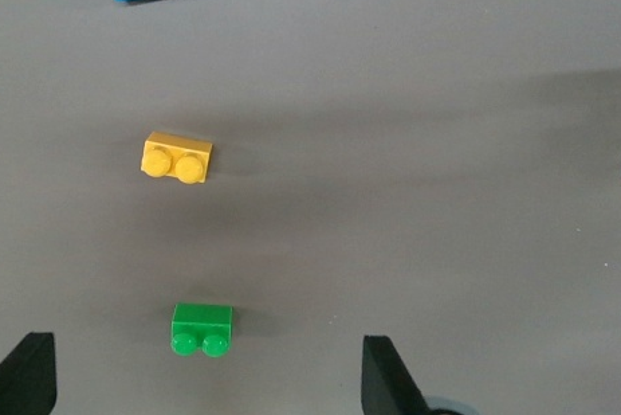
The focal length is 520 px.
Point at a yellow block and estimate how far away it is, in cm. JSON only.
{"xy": [169, 156], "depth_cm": 49.4}
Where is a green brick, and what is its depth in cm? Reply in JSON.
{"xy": [200, 325], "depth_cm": 54.9}
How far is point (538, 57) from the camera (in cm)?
51.0
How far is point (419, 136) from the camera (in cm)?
53.1
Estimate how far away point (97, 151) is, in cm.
53.4
